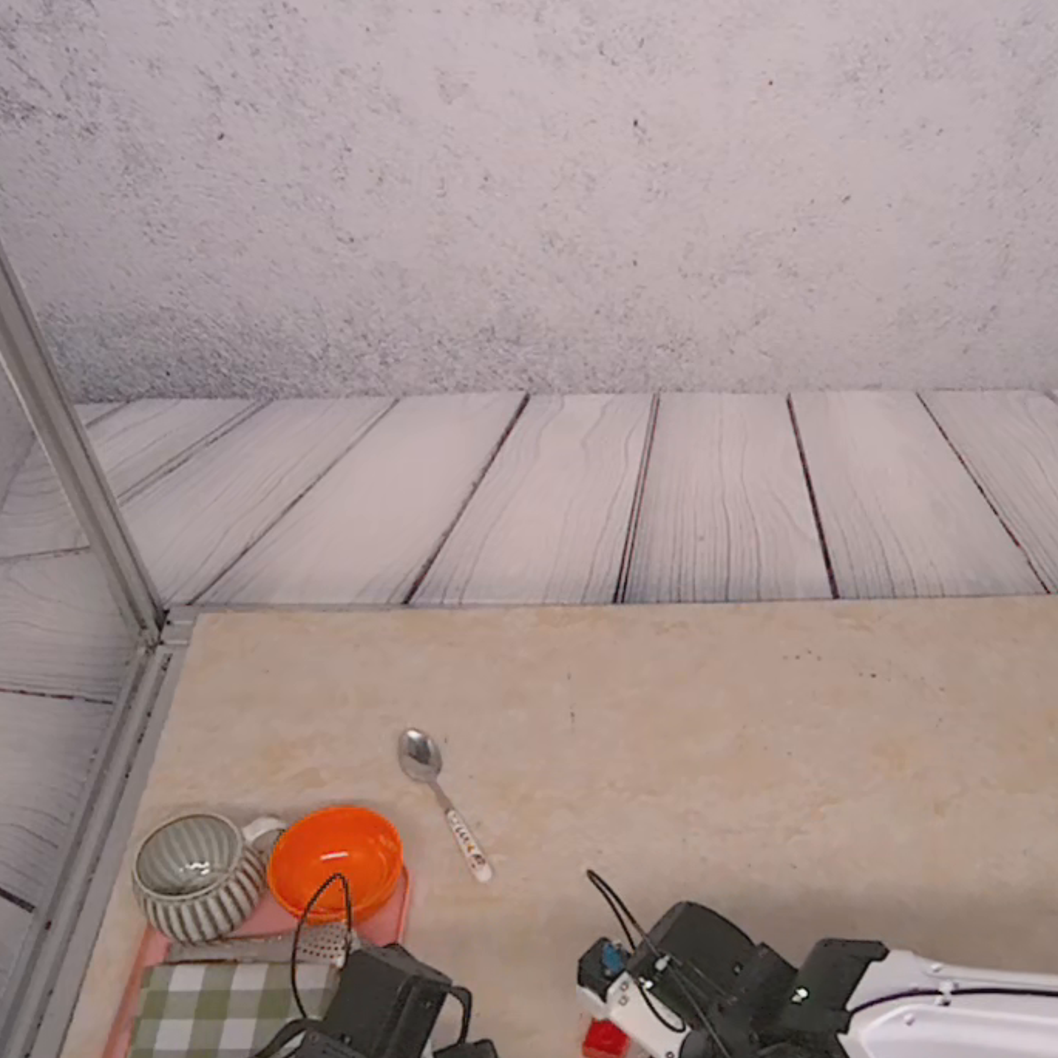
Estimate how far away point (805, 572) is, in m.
1.24
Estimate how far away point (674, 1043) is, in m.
0.78
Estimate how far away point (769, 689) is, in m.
1.18
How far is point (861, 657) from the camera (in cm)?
119.9
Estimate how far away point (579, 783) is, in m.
1.10
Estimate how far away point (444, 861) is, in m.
1.04
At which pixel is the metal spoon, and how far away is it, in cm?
(419, 749), 109.5 cm
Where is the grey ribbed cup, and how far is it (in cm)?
(200, 878), 101.8 cm
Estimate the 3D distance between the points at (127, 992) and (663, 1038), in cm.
46.3
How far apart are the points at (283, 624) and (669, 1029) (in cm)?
68.8
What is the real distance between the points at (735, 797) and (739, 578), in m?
0.28
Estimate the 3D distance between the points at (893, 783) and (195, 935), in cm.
62.8
